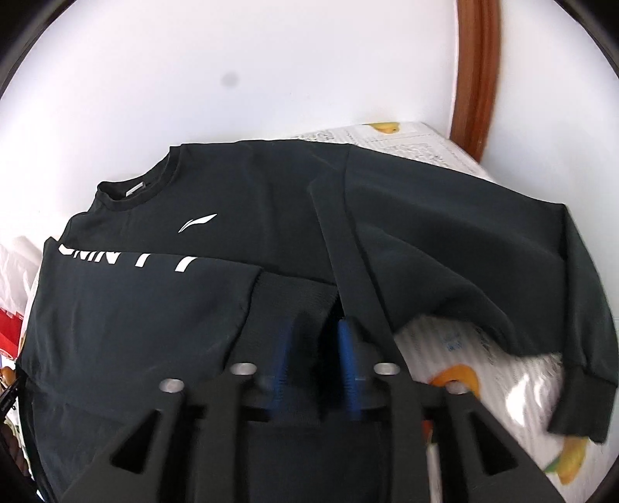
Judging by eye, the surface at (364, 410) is 6 cm from the camera.
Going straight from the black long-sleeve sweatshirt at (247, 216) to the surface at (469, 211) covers 19 cm.
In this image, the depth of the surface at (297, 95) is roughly 27 cm.
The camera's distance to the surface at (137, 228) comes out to 22 cm.
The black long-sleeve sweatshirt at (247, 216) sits 20 cm from the camera.
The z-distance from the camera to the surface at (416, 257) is 13 cm.
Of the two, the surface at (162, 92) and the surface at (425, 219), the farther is the surface at (162, 92).
